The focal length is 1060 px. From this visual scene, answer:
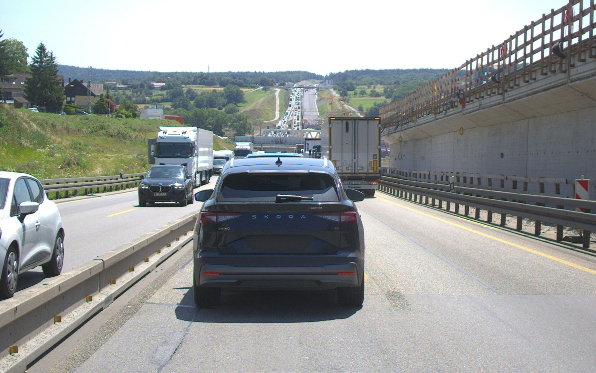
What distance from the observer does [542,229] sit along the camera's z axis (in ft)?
85.4

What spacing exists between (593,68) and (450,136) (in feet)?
121

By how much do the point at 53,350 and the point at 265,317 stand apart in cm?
276

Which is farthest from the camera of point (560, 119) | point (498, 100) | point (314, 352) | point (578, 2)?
point (498, 100)

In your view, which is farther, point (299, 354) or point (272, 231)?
point (272, 231)

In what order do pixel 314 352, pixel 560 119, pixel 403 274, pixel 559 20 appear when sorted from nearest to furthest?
1. pixel 314 352
2. pixel 403 274
3. pixel 559 20
4. pixel 560 119

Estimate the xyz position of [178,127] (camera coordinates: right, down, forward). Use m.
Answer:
(-7.77, -3.59, 70.31)

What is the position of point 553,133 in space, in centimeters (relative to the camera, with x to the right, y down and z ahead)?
(943, -178, 3902)

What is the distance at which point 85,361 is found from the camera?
835cm

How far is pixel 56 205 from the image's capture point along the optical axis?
13.7 m

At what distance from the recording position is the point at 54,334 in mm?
8753

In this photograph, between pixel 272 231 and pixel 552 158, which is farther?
pixel 552 158

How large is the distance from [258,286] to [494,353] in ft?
8.63

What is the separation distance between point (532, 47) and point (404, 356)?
1199 inches

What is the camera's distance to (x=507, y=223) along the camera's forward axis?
29309 millimetres

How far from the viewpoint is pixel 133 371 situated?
313 inches

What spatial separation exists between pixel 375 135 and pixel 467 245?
32.1m

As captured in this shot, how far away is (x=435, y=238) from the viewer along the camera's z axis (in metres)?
22.4

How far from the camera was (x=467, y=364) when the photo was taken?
8261mm

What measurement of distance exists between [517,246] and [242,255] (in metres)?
11.2

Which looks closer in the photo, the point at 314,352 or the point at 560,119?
the point at 314,352

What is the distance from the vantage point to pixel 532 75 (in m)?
37.2

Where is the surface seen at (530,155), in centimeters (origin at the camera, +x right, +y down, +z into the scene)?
(944, -110, 4282)
